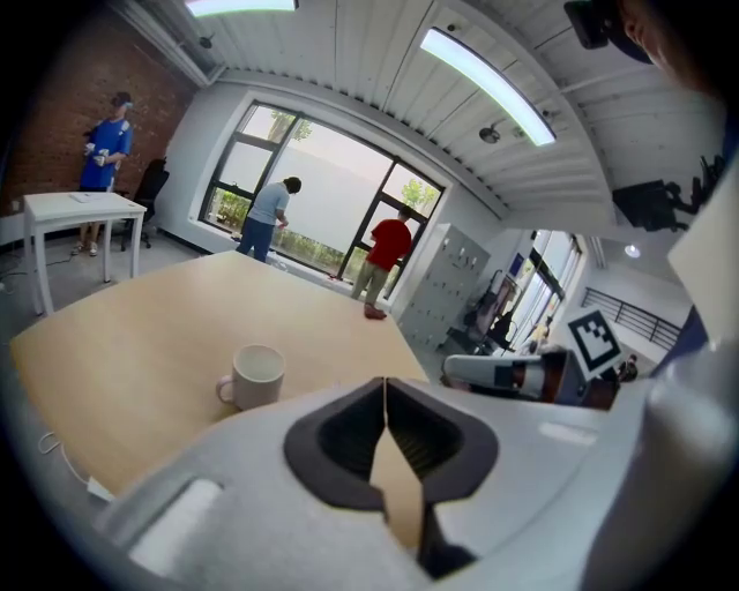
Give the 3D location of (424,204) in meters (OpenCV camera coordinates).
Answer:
(0.752, -1.400, 2.528)

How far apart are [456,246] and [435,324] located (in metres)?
1.139

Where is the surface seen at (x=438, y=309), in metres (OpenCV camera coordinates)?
(0.867, 0.234, 2.369)

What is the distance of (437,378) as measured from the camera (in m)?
1.963

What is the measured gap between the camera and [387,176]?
227.2 centimetres

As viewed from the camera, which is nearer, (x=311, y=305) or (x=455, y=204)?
(x=311, y=305)

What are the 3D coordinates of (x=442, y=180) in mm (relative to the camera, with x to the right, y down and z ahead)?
(992, -1697, 2258)

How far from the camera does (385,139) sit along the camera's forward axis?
1.860 metres

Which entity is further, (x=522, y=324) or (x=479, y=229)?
(x=522, y=324)

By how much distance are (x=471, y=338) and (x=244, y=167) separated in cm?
461.1

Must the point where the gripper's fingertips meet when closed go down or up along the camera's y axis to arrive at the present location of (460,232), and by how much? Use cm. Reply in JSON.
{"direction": "up", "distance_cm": 84.0}

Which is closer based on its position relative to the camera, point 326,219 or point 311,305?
point 311,305

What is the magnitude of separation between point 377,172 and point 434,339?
2651 mm

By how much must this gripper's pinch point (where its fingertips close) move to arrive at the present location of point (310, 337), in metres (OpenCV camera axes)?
(-0.204, 0.077, 0.375)

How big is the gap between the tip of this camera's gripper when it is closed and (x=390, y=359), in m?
0.501

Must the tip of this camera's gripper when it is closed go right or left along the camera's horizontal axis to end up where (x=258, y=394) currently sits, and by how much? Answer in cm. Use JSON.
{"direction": "left", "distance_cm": 17.6}

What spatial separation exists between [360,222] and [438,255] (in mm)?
1209

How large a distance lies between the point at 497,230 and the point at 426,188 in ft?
4.701

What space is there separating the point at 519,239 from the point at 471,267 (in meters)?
1.646

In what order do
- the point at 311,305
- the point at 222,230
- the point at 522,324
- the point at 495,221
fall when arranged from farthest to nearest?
the point at 522,324, the point at 495,221, the point at 222,230, the point at 311,305

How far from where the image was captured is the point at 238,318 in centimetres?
39.2

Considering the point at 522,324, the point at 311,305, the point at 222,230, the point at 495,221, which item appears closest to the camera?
the point at 311,305

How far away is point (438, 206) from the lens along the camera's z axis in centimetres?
245.8

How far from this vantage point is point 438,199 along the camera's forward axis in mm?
2510

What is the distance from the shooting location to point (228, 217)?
2038mm

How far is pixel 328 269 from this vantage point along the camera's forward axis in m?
2.584

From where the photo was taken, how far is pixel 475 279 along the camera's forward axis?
2333mm
